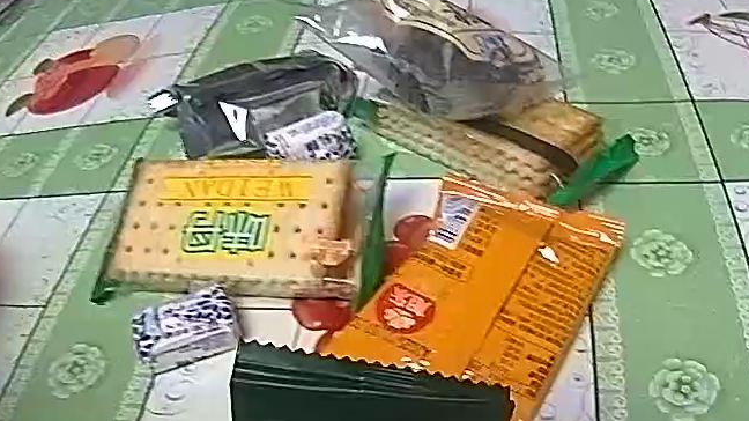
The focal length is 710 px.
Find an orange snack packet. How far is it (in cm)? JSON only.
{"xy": [501, 283], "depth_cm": 21.6}
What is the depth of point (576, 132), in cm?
25.8
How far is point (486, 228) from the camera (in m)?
0.225
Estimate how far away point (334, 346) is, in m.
0.217
